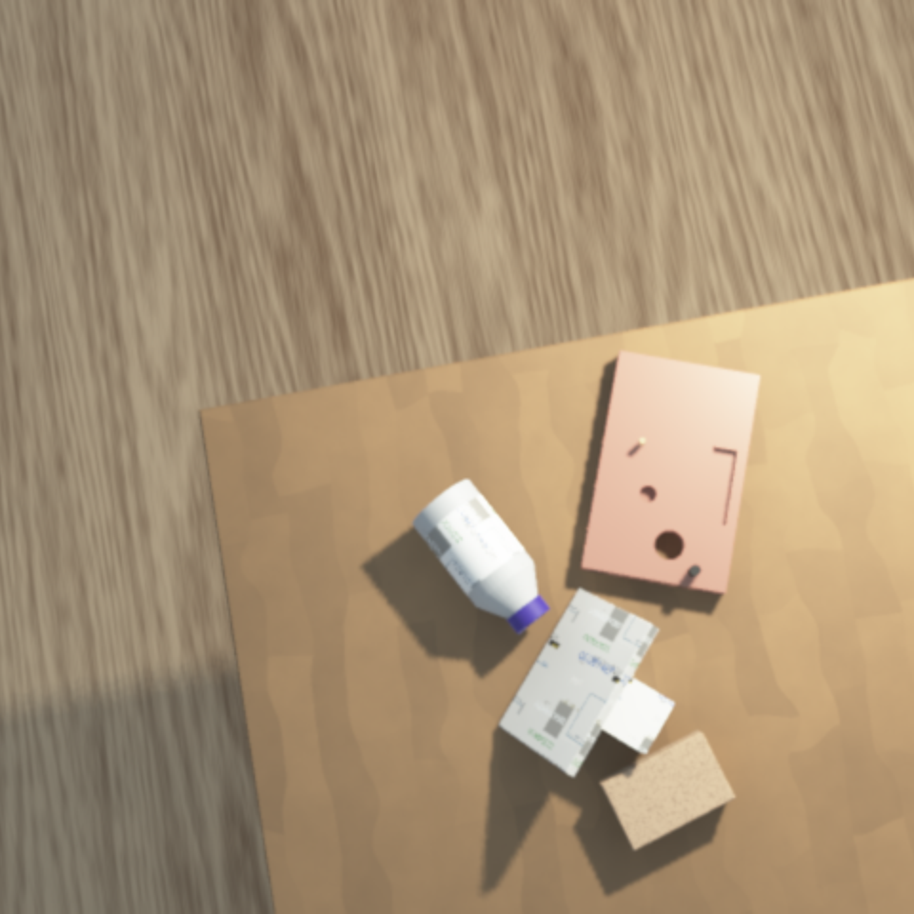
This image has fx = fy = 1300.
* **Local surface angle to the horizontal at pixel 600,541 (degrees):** 0 deg
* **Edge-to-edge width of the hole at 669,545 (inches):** 0.9 in
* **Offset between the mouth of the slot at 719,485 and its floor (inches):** 0.2 in
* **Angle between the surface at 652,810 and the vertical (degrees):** 90 deg
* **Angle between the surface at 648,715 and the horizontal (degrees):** 0 deg
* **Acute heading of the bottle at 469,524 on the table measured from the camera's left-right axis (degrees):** 52 deg
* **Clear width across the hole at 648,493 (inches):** 0.5 in
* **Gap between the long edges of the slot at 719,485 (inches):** 0.7 in
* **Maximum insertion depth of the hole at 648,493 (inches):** 0.3 in
